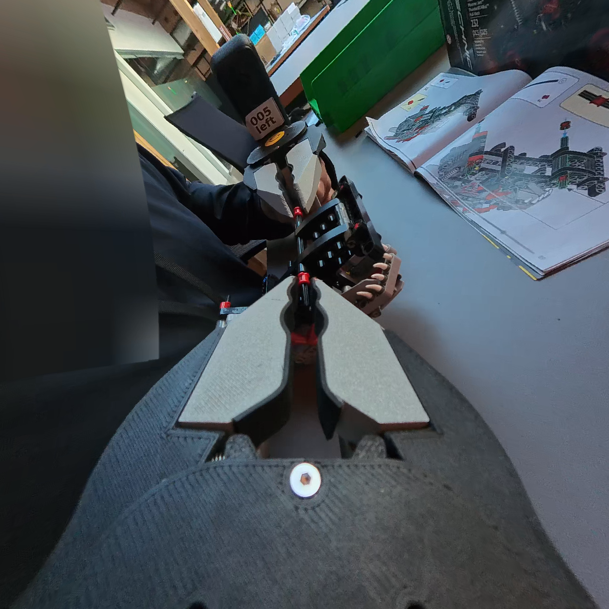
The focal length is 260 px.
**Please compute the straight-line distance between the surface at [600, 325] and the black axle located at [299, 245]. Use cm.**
17.0

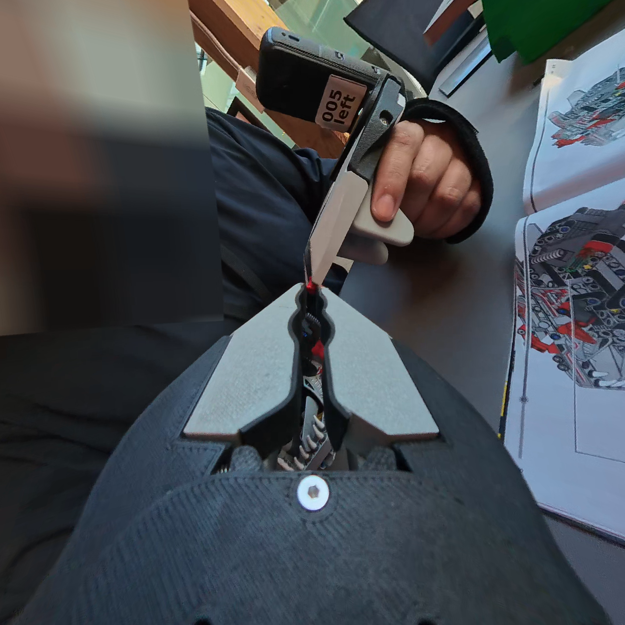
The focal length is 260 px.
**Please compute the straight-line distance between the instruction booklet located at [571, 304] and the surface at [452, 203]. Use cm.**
9.0

